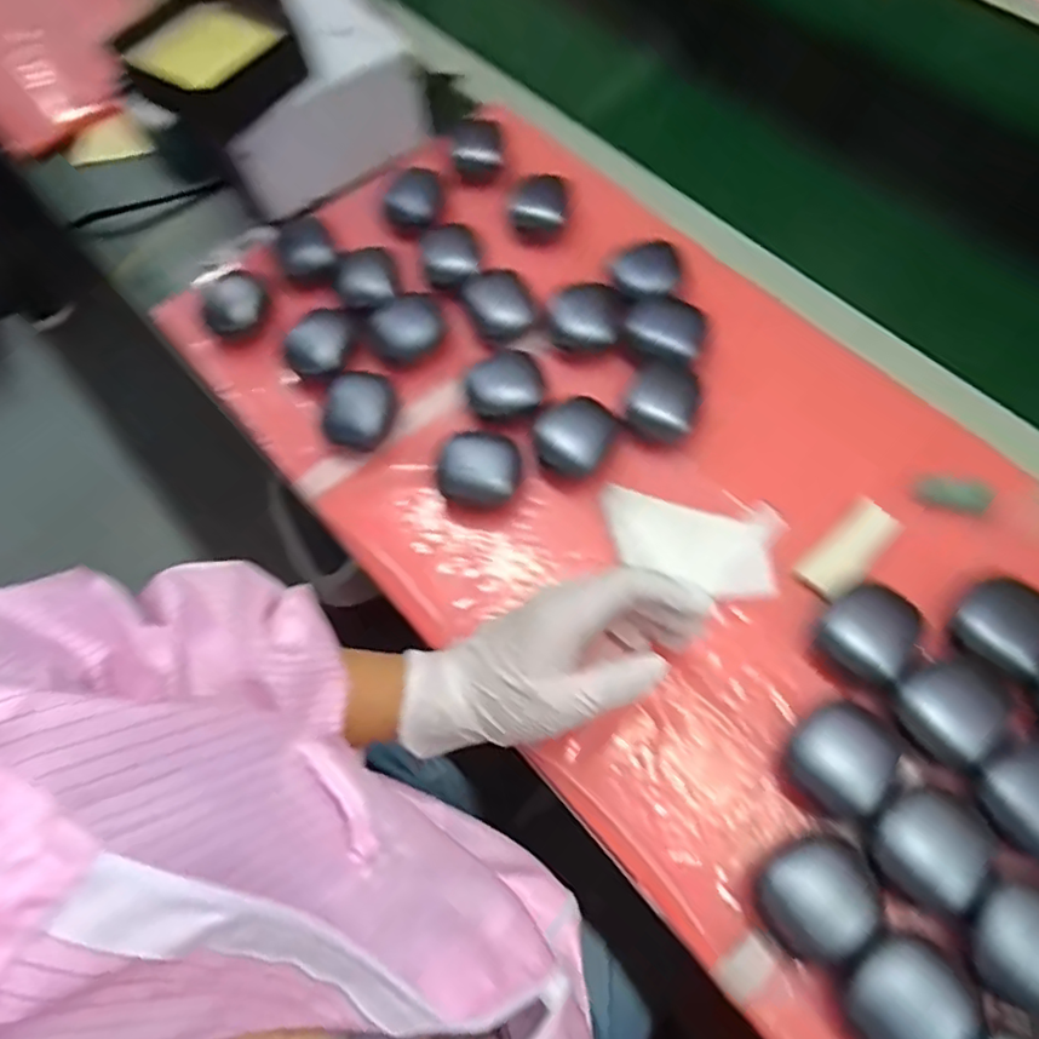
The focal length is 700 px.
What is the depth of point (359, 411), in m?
0.461
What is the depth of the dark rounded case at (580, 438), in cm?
45.8
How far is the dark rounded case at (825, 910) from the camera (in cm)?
33.8
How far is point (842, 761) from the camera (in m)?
0.351
